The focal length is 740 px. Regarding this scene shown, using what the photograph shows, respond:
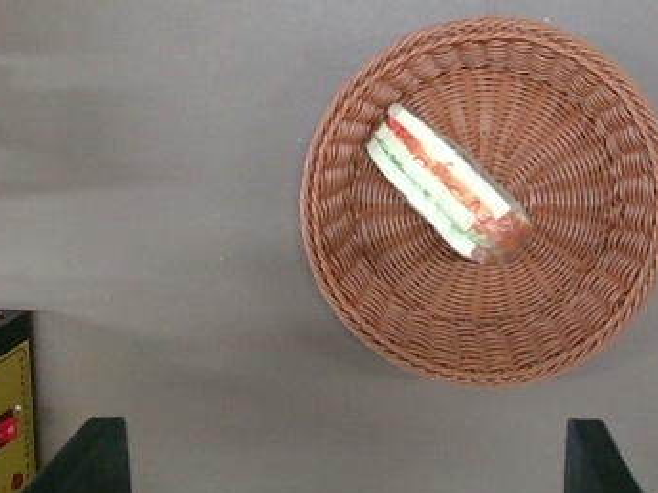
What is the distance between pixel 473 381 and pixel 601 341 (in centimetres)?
10.8

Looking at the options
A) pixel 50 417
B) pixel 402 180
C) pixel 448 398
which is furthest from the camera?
pixel 50 417

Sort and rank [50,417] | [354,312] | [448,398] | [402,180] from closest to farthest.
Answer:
1. [402,180]
2. [354,312]
3. [448,398]
4. [50,417]

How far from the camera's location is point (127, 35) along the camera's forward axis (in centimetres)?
63.1

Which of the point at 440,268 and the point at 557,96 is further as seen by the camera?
the point at 440,268

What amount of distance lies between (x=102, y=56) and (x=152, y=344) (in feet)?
0.84

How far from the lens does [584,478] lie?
0.423 feet

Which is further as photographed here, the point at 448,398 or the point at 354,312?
the point at 448,398

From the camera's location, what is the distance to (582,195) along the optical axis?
0.60 metres

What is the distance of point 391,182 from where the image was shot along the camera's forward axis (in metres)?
0.62

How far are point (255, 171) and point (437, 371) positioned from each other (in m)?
0.23

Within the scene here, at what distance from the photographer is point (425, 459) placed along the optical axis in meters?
0.68

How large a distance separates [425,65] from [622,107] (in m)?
0.16

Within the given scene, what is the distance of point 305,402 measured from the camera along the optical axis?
68.2 cm

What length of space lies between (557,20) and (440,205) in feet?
0.66

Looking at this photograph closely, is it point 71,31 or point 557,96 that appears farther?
point 71,31

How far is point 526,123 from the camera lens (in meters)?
0.59

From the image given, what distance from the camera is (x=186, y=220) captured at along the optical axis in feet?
2.16

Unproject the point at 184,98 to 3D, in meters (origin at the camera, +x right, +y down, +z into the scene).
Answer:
(-0.121, -0.126, 0.637)

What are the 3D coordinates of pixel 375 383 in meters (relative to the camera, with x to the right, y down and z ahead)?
(0.043, 0.121, 0.670)

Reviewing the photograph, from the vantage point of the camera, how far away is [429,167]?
0.54 m

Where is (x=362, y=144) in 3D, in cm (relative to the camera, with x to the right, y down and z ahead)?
(2.8, -8.4, 60.5)

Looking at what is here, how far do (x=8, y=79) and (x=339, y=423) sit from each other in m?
0.41
